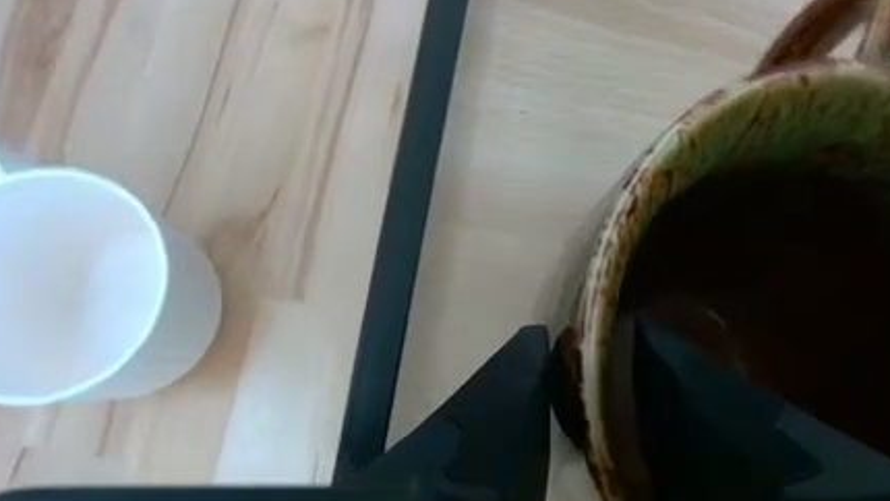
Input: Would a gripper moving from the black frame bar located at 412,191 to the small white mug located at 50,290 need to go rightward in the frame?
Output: No.
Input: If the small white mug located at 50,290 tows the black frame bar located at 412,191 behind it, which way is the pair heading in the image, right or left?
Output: Left.
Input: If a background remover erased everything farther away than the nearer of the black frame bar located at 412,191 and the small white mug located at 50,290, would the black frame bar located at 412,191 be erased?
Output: No.
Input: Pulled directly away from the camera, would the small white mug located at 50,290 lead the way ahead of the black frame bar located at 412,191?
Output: Yes.
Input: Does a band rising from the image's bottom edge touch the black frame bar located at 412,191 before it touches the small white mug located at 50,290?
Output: No.
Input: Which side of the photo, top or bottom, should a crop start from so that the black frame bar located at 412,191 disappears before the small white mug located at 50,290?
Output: Top.
